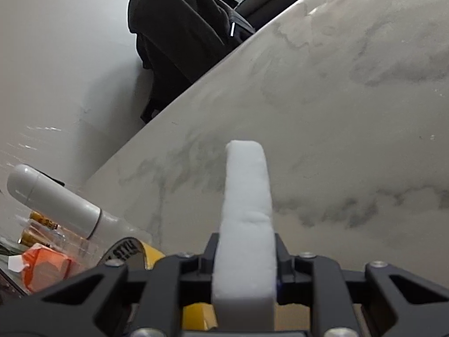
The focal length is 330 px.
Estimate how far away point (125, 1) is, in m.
1.412
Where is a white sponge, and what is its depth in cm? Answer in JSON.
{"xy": [244, 262], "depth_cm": 9.2}
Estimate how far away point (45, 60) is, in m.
1.031
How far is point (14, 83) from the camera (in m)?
0.917
